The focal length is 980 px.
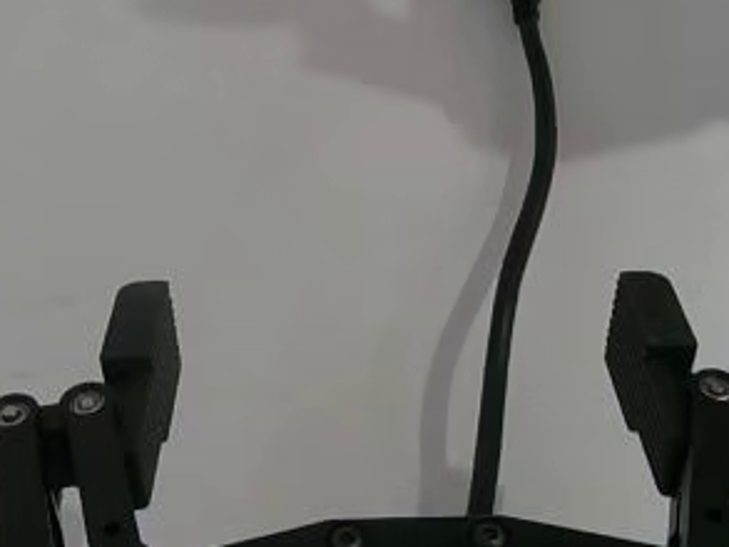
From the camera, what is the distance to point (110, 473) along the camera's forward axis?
144 millimetres

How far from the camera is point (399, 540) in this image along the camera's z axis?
0.118m

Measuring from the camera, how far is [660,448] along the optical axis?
0.154 metres

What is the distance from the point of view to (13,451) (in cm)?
14.6

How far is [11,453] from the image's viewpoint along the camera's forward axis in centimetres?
14.6

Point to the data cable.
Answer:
(543,152)
